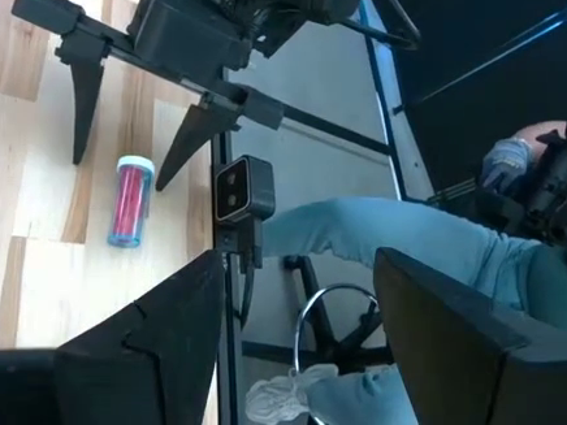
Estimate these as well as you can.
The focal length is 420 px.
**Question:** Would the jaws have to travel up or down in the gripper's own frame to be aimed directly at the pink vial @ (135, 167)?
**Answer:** Down

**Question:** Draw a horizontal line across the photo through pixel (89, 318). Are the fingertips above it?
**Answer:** Yes

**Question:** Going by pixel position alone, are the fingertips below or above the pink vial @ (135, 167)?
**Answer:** Below

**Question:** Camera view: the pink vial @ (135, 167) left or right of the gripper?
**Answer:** Left

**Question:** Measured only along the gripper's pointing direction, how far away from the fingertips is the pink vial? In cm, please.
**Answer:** Approximately 19.6 centimetres

